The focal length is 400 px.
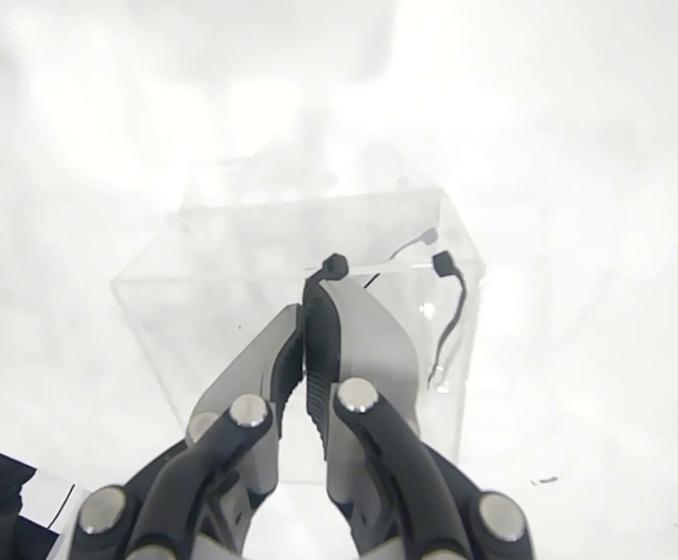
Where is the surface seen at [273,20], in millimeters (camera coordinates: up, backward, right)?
(67, -106, -18)

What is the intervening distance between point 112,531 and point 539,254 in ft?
0.46

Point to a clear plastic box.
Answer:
(179,306)

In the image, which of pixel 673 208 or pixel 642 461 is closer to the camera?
pixel 673 208

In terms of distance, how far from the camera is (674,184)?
126 millimetres

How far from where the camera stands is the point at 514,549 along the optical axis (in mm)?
65

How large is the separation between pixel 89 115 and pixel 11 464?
2.778 feet

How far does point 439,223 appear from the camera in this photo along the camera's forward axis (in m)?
0.13

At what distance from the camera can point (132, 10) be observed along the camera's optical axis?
10.4 cm

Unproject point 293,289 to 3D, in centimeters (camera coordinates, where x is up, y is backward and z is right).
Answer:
(-0.4, -14.9, -1.8)

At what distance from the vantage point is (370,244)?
13.8cm

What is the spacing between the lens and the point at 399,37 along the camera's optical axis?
10.8cm

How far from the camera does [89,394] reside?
18.5 cm

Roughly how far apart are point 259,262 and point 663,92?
123 mm

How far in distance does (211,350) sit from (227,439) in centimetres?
9.7

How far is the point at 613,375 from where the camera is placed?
164mm

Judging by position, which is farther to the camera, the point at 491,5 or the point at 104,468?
the point at 104,468

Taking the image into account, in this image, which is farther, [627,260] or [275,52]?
[627,260]
